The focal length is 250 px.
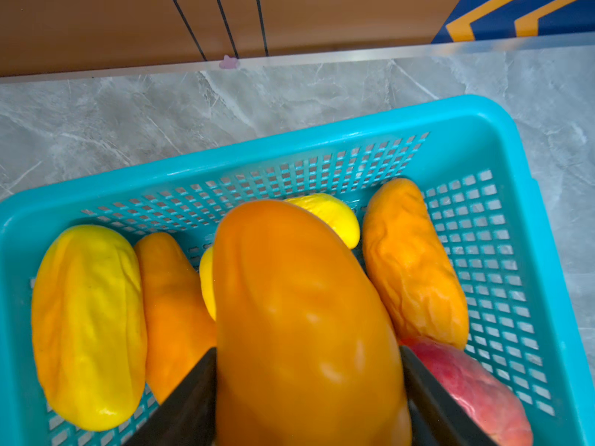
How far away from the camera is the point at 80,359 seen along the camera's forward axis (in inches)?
6.07

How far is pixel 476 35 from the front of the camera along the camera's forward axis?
0.291m

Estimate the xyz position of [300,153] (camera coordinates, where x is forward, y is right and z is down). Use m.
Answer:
(0.164, 0.002, -0.043)

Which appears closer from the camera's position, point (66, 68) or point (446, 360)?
point (446, 360)

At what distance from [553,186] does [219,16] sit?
0.392 metres

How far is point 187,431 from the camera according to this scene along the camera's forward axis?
2.69 inches

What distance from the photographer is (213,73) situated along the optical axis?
274mm

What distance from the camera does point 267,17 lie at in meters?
0.247

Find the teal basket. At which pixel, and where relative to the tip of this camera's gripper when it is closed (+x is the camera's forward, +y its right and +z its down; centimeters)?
(231, 161), offset (6.6, -4.7, -8.6)

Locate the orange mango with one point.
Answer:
(300, 301)

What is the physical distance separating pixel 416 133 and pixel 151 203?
0.195 meters

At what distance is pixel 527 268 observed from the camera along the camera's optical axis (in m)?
0.163

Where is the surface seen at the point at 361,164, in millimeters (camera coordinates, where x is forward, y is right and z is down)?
(200, 52, -45)

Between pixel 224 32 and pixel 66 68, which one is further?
pixel 66 68

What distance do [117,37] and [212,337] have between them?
28.8 centimetres

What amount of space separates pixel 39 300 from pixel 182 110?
0.639ft

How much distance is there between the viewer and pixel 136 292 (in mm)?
183

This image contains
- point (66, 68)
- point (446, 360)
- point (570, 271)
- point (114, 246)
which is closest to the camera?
point (446, 360)

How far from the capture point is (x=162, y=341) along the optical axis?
191 millimetres
